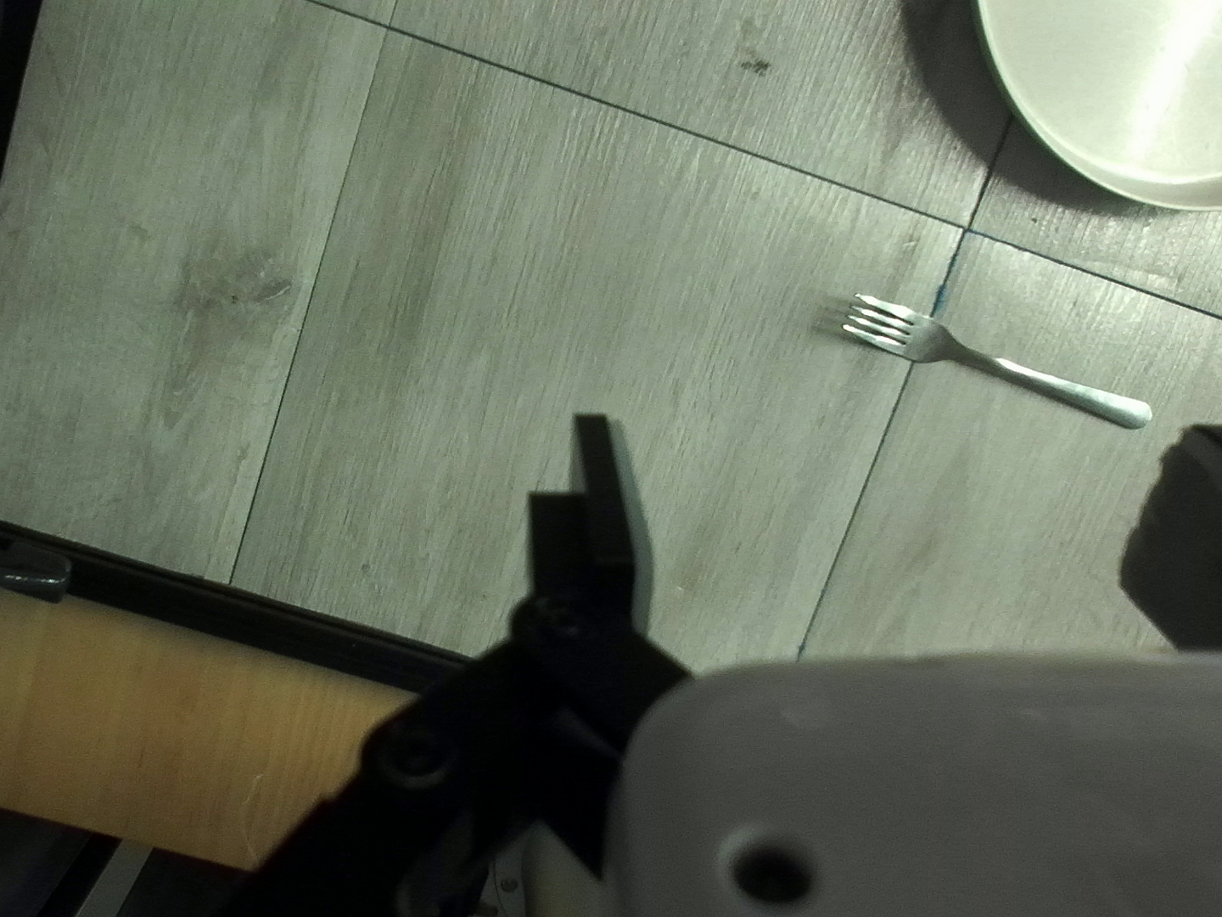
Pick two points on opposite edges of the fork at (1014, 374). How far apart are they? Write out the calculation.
True size ≈ 17.4 cm
Edge pixels: (850, 311), (1145, 425)
Apparent size = √((1145 - 850)² + (425 - 311)²) = 316 px
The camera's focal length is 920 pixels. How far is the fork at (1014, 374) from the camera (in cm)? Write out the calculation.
Depth = focal length × true size / apparent size = 920 × 17.4 / 316 = 50.7 cm
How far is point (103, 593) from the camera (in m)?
0.468
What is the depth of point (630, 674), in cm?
9.8
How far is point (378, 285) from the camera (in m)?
0.459
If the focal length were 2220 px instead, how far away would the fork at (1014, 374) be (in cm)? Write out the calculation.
Depth = focal length × true size / apparent size = 2220 × 17.4 / 316 = 122.2 cm
